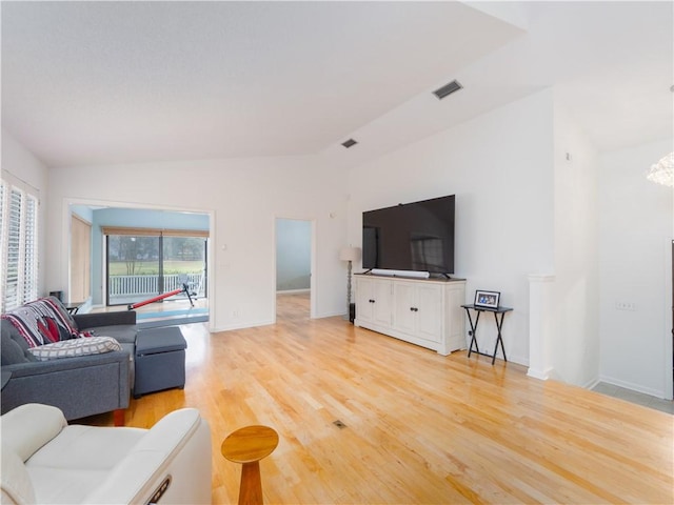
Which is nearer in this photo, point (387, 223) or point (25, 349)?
point (25, 349)

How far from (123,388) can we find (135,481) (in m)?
1.63

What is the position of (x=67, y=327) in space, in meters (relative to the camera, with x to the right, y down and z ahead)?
(-2.56, 0.72, 2.89)

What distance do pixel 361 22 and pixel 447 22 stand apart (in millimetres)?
716

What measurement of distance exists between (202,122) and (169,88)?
89cm

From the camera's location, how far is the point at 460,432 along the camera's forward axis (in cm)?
217

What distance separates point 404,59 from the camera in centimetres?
274

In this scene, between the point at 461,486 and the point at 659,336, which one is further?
the point at 659,336

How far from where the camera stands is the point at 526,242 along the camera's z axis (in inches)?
140

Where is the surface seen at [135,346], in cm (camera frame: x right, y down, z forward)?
(-191, 89, 288)

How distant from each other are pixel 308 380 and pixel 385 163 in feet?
13.2

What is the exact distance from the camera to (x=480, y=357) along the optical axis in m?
3.81

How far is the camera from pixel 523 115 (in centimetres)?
358

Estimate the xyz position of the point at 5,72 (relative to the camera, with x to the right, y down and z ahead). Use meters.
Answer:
(-2.02, -1.10, 1.85)

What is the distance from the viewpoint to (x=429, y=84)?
133 inches

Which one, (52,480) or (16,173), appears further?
(16,173)

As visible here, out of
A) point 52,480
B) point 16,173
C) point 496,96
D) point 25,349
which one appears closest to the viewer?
point 52,480

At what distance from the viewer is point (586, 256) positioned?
4125 mm

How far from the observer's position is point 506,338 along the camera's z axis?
3.68 meters

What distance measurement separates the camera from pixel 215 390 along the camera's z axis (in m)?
2.87

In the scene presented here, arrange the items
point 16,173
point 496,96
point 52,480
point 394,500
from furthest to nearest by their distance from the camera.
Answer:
point 496,96
point 16,173
point 394,500
point 52,480

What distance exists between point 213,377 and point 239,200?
3062mm

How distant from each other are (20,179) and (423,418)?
4.41 meters
